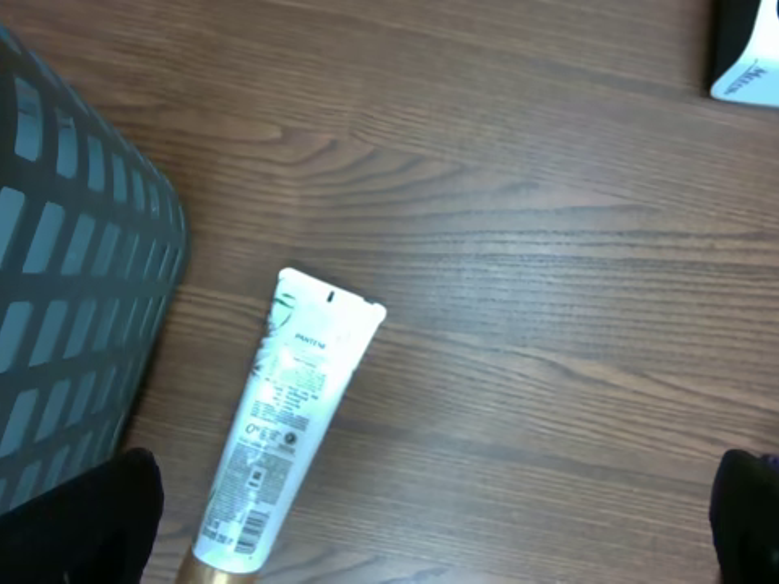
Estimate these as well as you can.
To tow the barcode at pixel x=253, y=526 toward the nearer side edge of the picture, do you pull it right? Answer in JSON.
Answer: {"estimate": "no"}
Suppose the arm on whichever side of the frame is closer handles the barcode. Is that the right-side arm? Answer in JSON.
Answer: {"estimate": "no"}
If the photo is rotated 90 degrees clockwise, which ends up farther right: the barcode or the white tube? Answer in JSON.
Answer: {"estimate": "the white tube"}
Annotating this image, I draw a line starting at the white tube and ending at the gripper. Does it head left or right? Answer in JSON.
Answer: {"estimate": "right"}
